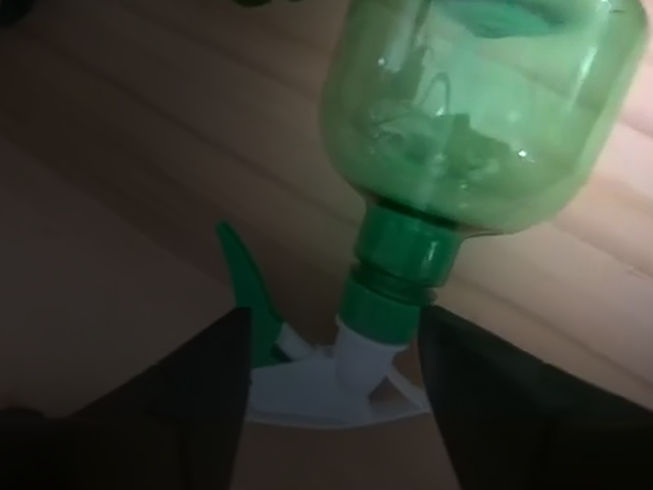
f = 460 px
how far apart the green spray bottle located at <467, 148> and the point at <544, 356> approximately 9.5 cm
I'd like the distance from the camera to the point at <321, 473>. approximately 17.7 cm
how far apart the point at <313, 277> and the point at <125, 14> approximately 16.0 cm
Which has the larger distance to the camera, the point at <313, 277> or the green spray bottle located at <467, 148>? the point at <313, 277>
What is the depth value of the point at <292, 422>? approximately 16.5 cm
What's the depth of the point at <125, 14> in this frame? approximately 21.7 cm
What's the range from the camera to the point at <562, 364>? approximately 17.8 cm
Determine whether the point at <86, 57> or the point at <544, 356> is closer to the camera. the point at <544, 356>
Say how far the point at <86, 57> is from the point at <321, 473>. approximately 21.8 cm
